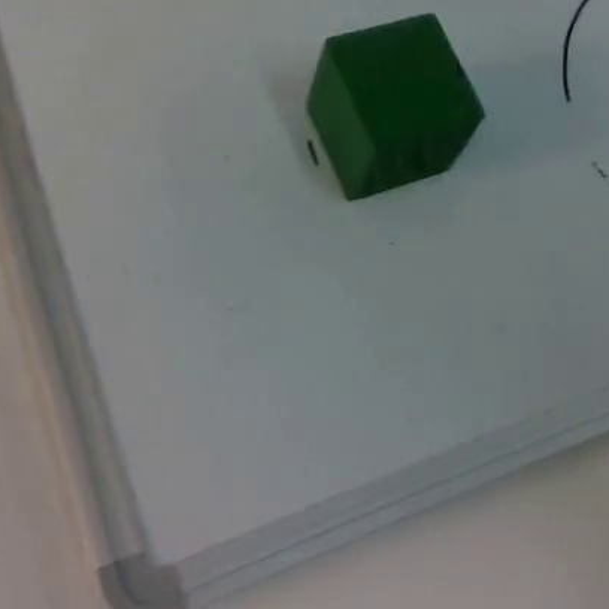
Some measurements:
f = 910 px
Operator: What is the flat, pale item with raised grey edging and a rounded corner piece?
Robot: A framed board, resembling a whiteboard
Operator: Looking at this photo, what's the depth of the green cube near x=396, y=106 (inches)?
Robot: ~13.7 inches
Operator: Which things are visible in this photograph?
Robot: A green cube and a white board with a grey frame and some dark marks are visible on a pale surface.
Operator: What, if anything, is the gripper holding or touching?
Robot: No gripper is visible in the photograph, and nothing is seen being held.
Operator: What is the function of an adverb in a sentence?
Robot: An adverb modifies a verb, an adjective, another adverb or a whole clause.
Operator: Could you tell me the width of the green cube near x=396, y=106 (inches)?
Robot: ~2.7 inches
